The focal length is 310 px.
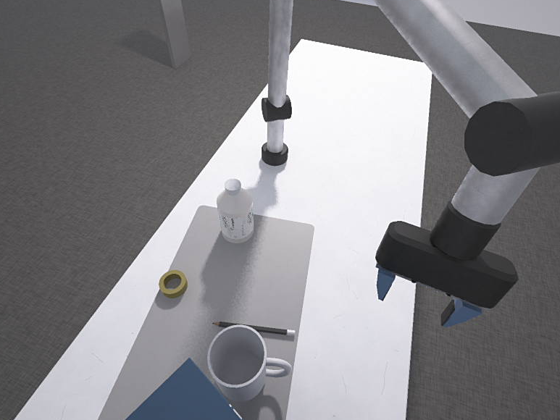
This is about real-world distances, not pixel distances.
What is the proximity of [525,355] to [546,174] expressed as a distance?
4.337 feet

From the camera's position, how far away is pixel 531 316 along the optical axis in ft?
4.551

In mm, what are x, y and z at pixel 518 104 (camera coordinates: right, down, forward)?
(158, -70, 205)

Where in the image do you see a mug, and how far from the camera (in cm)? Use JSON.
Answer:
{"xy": [242, 363], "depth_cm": 49.6}

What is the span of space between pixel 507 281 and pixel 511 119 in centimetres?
14.5

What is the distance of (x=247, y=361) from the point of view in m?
0.498

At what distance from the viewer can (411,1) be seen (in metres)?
0.272

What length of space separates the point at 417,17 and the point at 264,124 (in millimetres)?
673

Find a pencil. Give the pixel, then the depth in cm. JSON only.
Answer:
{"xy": [259, 329], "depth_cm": 52.7}

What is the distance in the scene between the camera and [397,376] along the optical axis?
0.498 m

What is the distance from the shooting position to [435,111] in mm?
2422

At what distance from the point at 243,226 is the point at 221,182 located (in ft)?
0.633

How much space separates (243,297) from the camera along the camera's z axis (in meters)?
0.570

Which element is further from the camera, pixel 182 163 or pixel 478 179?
pixel 182 163

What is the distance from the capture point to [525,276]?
1516mm

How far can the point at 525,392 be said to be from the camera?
3.910 ft

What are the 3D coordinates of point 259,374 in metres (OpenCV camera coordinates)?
(-0.026, 0.208, 0.389)

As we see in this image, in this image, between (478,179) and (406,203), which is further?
(406,203)

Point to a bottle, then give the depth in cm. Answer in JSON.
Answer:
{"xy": [235, 212], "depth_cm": 57.0}

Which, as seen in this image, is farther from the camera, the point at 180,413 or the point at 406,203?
the point at 406,203
